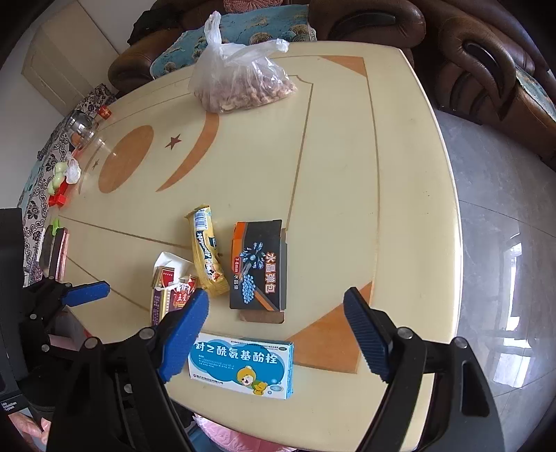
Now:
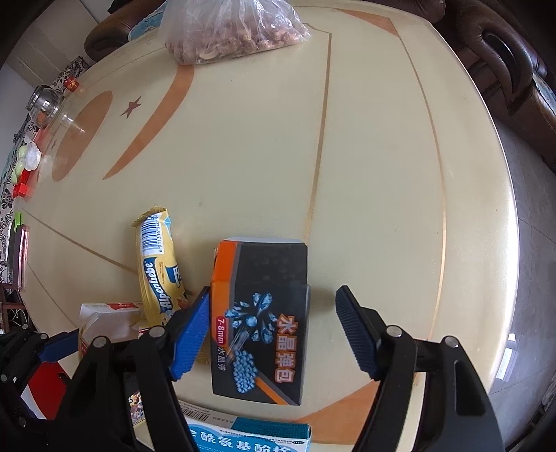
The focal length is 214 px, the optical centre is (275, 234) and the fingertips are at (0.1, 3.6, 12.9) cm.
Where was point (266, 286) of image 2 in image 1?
[260, 239]
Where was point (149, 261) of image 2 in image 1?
[200, 232]
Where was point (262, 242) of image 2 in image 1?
[258, 221]
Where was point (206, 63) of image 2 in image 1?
[227, 112]
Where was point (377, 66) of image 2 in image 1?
[341, 108]
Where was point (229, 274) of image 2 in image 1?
[241, 235]
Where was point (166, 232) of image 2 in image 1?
[209, 219]
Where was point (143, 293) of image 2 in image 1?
[194, 253]
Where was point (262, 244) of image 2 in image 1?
[258, 222]
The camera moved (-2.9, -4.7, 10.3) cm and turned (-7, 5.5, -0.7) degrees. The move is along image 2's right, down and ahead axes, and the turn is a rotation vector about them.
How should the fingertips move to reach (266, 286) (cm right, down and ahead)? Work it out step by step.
Same point in image 1: (260, 239)
Lens distortion: small
Without the rotation = (260, 239) rotated by (7, -5.5, 0.7) degrees = (239, 212)
Disparity in y = 212 - 286 = -74 px
Pixels from centre = 212 - 234 = -22 px
Depth = (focal length · move down - pixels from centre · move ahead) / disparity = (214 · (-4.7) - (-22) · 10.3) / (-74) = (-1005.8 - (-226.6)) / (-74) = -779.2 / (-74) = 10.5 cm
Right of the camera = (x - centre x) · depth / focal length = (266 - 275) · 10.5 / 214 = -0.4 cm
Down from the camera = (y - centre y) · depth / focal length = (286 - 234) · 10.5 / 214 = 2.6 cm
Offset = (right, down, depth) - fingertips = (-0.4, 2.6, 10.5) - (0.1, 3.6, 12.9) = (-0.5, -1.0, -2.4) cm
Would the fingertips close on that exact spot? maybe
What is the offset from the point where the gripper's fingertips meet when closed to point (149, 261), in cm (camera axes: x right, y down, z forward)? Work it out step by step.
Same point in image 1: (200, 232)
Lens distortion: large, but it has little effect on this depth
Without the rotation = (200, 232) rotated by (7, -5.5, 0.7) degrees = (175, 204)
Disparity in y = 204 - 261 = -57 px
Pixels from centre = 204 - 234 = -30 px
Depth = (focal length · move down - pixels from centre · move ahead) / disparity = (214 · (-4.7) - (-30) · 10.3) / (-57) = (-1005.8 - (-309)) / (-57) = -696.8 / (-57) = 12.2 cm
Right of the camera ≈ -8.2 cm
Down from the camera ≈ 1.8 cm
Offset = (right, down, depth) - fingertips = (-8.2, 1.8, 12.2) - (0.1, 3.6, 12.9) = (-8.3, -1.8, -0.7) cm
Would the fingertips close on that exact spot? no
